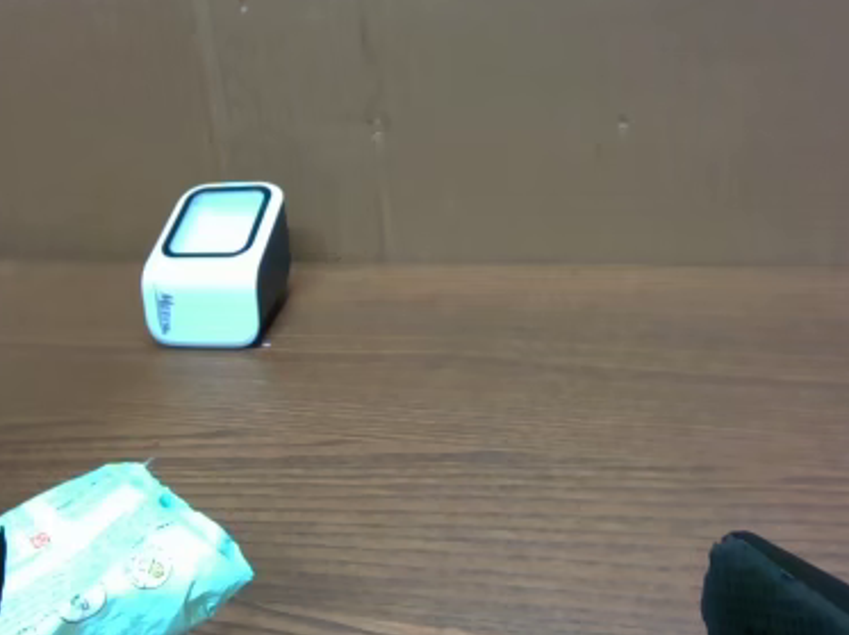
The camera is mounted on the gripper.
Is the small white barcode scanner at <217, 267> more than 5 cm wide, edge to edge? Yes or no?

Yes

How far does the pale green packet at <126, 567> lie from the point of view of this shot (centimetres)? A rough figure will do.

About 22 cm from the camera.

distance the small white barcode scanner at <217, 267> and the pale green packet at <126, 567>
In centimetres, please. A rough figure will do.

Around 32 cm, point to point.

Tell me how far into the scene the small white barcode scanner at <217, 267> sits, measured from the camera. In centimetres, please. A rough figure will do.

Depth: 52 cm.

